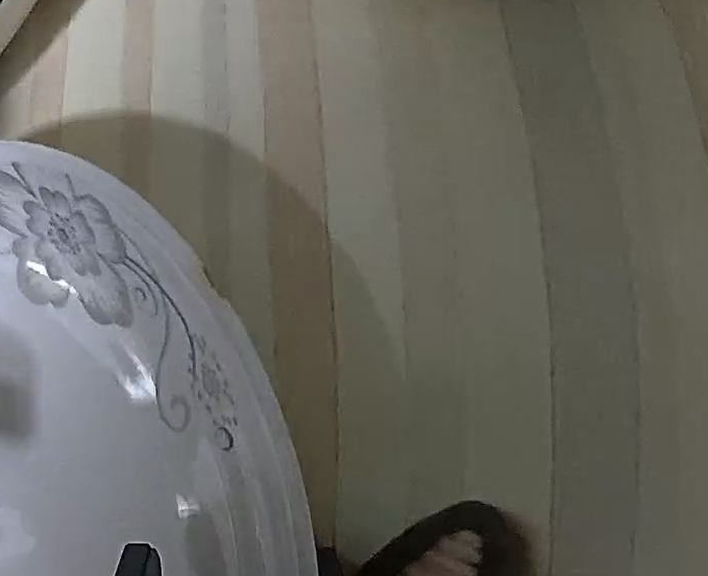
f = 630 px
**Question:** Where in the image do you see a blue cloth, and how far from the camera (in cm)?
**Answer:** not in the image

**Question:** Let me know the depth of the point at 451,320.
**Answer:** about 12.5 centimetres

**Question:** Does the photo show a plate? Reply YES or NO.
**Answer:** YES

